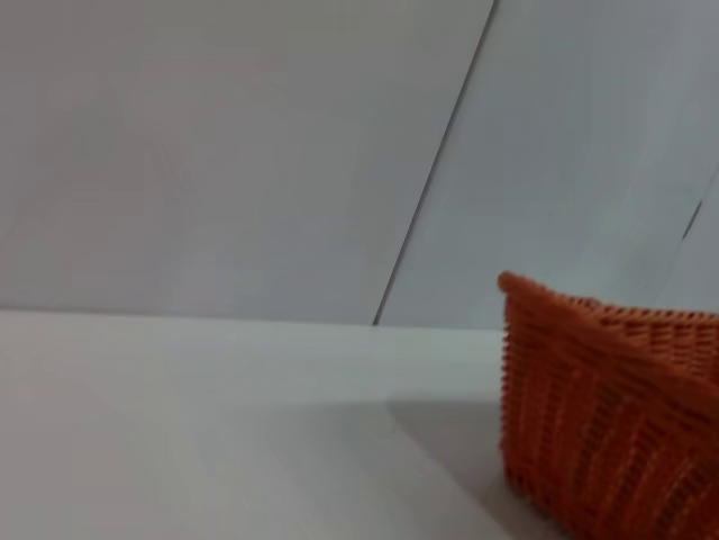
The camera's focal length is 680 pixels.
- Along the viewing direction, how far away is point column 181, row 51 (mm)? A rough figure will do. Format: JSON
- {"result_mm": 346}
- I want to know how far point column 628, row 359 is from the camera. (in mm) A rough figure will do. Format: JSON
- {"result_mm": 266}
- the depth at point column 495, row 218 (mm)? A rough figure will do. Format: JSON
- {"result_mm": 511}
- How distant is point column 495, row 218 from point column 531, row 186 (mm)? A rough figure will do. Format: JSON
- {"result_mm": 37}
- Quick one: depth of point column 515, row 38 (mm)? A rough figure will do. Format: JSON
- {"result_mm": 445}
- Need depth of point column 273, row 497 from the camera. (in mm) A rough figure will do. Format: JSON
- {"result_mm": 286}
- Point column 531, row 186: less than 240 millimeters from camera? Format: JSON
- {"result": false}
- camera to point column 364, row 312 distance pls
(in mm) A rough figure will do. Format: JSON
- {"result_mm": 490}
